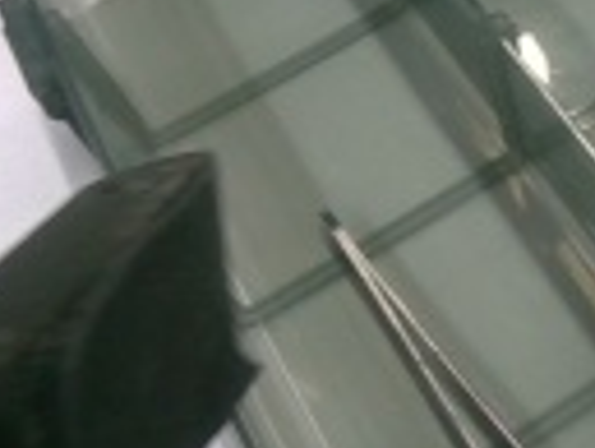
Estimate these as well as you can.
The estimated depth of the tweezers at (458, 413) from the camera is 17.2 centimeters.
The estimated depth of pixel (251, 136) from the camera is 21.6 centimeters.
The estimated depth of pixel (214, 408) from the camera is 9.6 centimeters.
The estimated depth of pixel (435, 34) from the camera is 20.8 centimeters.
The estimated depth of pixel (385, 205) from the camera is 19.7 centimeters.
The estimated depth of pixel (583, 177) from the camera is 16.1 centimeters.
